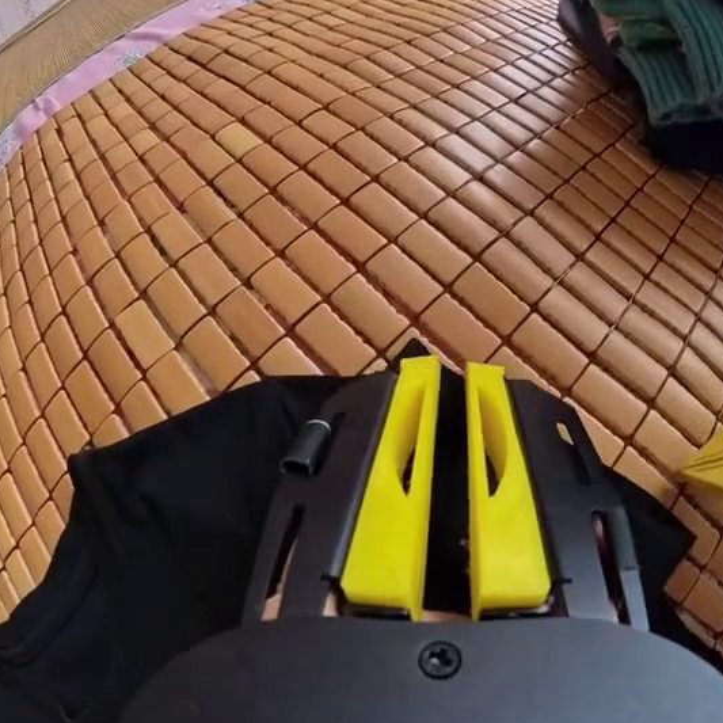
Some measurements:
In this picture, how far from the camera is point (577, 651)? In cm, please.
4cm, roughly.

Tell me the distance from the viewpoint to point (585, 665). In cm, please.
Point (585, 665) sits about 4cm away.

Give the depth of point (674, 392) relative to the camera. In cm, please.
It's roughly 19cm from the lens.

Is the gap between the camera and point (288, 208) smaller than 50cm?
Yes

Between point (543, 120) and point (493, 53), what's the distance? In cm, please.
The distance is about 13cm.

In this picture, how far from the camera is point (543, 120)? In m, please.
Looks like 0.28m.

